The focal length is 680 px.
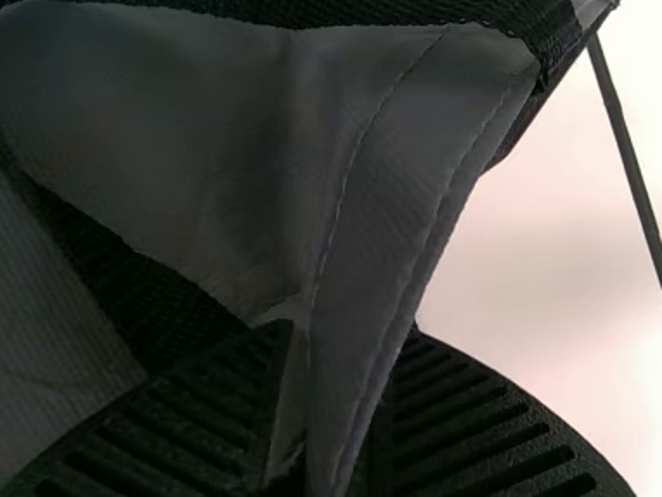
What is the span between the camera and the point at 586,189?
467 millimetres

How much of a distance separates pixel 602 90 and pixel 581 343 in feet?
0.659

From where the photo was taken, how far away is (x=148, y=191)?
239 millimetres

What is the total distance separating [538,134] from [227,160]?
10.92 inches

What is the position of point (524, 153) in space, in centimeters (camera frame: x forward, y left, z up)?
(44.6, -12.9, 6.3)

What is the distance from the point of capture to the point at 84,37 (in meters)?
0.236

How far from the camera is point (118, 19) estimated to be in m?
0.240

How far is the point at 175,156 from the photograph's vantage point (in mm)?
244

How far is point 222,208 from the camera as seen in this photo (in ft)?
0.811

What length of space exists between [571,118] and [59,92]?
0.361 meters

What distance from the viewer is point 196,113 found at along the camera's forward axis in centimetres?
24.8

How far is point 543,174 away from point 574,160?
0.036m

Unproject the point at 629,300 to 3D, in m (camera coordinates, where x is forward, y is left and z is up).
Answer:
(0.460, -0.211, -0.036)

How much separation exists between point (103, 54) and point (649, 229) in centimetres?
40.7

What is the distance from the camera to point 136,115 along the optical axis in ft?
0.791

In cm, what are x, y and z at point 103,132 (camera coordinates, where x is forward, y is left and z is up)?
(23.7, 7.7, 3.9)

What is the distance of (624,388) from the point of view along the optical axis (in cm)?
43.6
